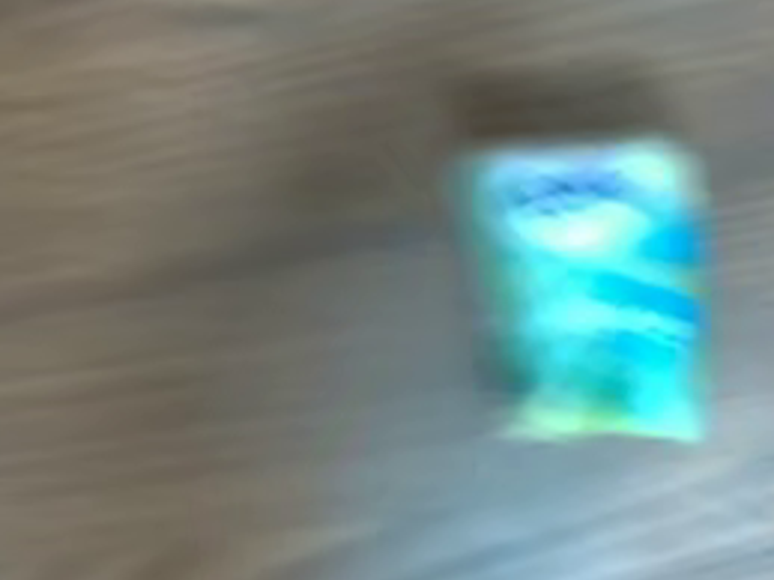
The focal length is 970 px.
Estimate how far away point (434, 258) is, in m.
0.261
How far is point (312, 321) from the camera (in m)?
0.271
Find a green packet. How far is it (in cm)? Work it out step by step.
Pixel: (578, 207)
Edge pixels: (581, 146), (588, 439)
Span in pixels = √((588 - 581)² + (439 - 146)²) = 293 px
Real span ≈ 7.1 cm
Depth = focal length · real span / span in pixels = 970 · 7.1 / 293 = 23.5 cm
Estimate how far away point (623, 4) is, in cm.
23.5
